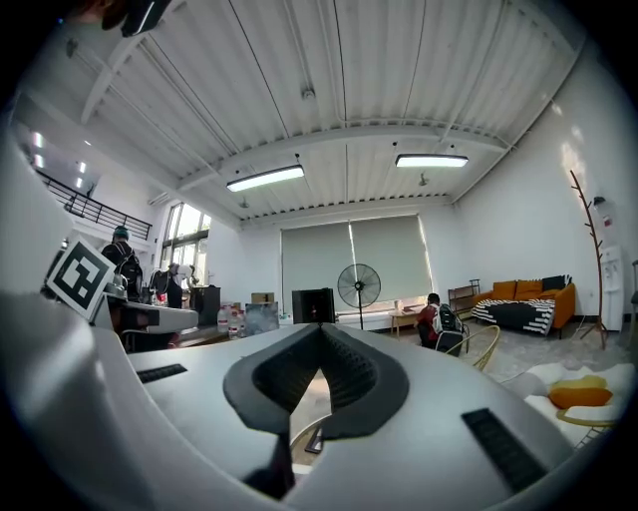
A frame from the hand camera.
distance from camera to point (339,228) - 358.6 cm
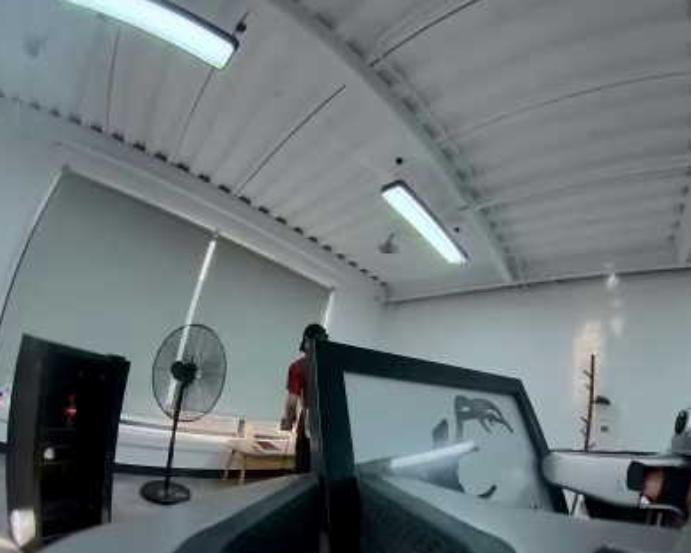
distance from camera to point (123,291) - 209.1 cm
